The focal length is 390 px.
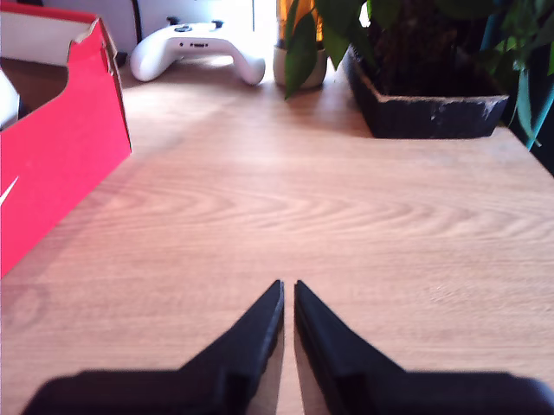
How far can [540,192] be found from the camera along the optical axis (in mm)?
311

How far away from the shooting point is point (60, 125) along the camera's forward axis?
0.836 feet

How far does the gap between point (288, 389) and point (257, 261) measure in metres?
0.083

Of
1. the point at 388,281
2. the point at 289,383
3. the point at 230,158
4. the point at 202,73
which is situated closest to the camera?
the point at 289,383

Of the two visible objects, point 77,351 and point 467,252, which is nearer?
point 77,351

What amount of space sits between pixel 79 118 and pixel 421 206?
25.2 cm

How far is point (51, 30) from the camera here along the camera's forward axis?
0.283 metres

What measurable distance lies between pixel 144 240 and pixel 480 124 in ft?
1.009

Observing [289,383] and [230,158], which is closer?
[289,383]

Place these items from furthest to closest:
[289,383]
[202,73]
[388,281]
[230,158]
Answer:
[202,73], [230,158], [388,281], [289,383]

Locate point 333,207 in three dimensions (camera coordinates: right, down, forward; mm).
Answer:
(38, 0, 292)

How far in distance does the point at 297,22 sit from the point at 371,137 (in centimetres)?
13.9

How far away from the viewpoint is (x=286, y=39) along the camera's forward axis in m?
0.410

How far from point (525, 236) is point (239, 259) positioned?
0.642 ft

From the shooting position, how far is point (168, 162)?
1.097ft

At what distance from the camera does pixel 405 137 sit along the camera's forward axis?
0.371 metres

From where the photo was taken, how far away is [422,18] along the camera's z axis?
37.3 cm

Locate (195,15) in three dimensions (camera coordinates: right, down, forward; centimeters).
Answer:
(-10.8, -23.9, 49.1)

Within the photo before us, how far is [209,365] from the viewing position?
8.0 cm

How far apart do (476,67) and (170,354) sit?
39.3cm

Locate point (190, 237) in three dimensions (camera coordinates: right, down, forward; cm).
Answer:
(-6.2, 2.0, 26.5)

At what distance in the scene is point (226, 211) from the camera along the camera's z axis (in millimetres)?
287

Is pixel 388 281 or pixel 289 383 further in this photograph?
pixel 388 281
